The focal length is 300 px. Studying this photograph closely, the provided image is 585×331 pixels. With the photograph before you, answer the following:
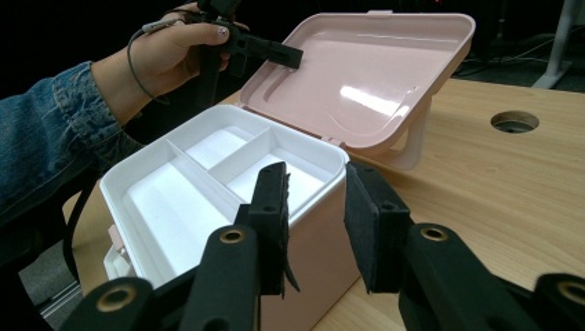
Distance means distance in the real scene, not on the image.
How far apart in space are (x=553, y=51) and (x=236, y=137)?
167.8cm

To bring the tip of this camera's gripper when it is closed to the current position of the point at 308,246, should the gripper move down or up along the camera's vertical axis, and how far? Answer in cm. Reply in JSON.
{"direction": "down", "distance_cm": 4.9}

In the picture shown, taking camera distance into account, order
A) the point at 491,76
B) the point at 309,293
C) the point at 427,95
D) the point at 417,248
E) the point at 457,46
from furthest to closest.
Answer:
the point at 491,76
the point at 457,46
the point at 427,95
the point at 309,293
the point at 417,248

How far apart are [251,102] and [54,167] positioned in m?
0.235

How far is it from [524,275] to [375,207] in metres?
0.252

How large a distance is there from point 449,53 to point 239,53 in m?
0.223

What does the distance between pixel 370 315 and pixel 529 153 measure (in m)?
0.256

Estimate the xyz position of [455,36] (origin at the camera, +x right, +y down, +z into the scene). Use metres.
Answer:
(0.156, -0.122, 0.283)

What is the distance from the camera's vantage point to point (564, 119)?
1.171ft

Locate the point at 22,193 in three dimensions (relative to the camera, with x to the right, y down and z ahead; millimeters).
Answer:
(-296, 32, 328)

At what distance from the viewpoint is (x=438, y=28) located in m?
0.292

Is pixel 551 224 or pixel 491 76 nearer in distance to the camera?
pixel 551 224

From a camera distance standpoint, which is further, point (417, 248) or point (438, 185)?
point (438, 185)

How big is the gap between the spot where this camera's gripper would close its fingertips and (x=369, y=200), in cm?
3.6

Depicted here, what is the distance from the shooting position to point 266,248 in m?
0.074

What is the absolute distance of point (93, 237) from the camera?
447mm

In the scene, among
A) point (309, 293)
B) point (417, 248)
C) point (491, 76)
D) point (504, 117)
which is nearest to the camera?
point (417, 248)

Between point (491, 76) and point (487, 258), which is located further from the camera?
point (491, 76)

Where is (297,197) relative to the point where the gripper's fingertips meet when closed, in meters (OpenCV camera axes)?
(-0.005, 0.019, 0.119)

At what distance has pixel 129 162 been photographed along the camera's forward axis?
0.312 m

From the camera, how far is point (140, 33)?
329 mm

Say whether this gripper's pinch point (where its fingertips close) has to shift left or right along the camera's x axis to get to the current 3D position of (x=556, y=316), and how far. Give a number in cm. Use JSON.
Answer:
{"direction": "right", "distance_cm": 3.8}

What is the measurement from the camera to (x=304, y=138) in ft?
0.834

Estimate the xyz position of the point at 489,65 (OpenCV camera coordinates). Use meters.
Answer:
(1.100, -0.557, 1.661)

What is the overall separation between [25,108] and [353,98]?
13.67 inches

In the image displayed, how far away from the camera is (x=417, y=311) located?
0.221 feet

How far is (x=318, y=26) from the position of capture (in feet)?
1.304
